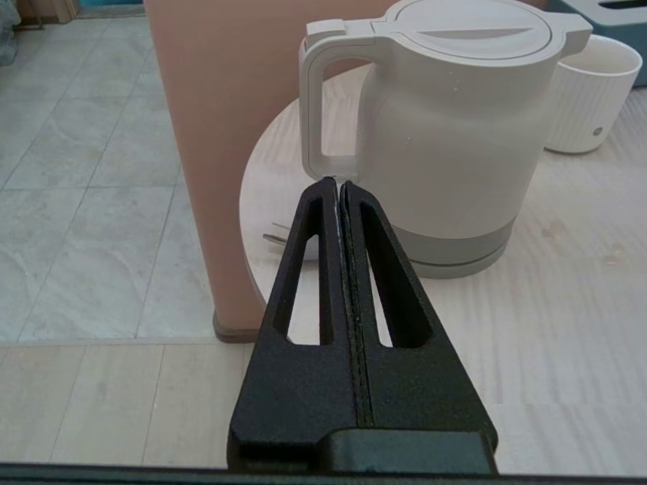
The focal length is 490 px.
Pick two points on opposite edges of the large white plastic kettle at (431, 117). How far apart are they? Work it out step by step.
Physical size: about 17.1 cm
Endpoints: (300, 65), (537, 159)
Apparent size = sqrt((537 - 300)^2 + (159 - 65)^2) = 255 px
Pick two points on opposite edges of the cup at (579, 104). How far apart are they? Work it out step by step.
Physical size: about 12.5 cm
Endpoints: (558, 151), (611, 39)
Apparent size = sqrt((611 - 558)^2 + (151 - 39)^2) = 124 px
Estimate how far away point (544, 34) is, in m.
0.297
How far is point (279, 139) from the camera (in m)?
0.527
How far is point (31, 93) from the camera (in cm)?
206.0
